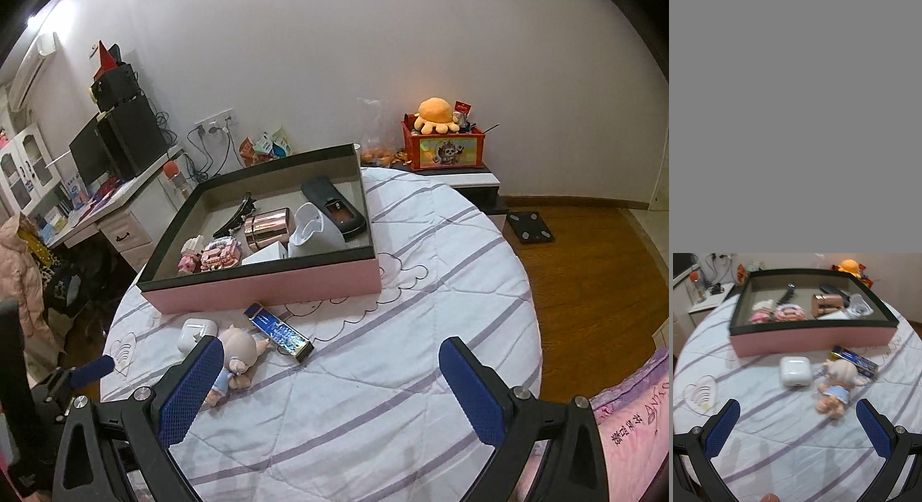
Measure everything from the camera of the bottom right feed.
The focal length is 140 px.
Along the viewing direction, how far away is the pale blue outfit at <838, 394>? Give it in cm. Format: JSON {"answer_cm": 15.4}
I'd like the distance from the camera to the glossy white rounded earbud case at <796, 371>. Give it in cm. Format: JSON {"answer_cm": 17.5}
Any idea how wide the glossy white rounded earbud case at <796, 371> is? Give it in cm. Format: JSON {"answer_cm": 4.1}
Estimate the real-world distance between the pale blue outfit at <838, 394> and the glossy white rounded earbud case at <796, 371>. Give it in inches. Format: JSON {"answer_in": 2.3}
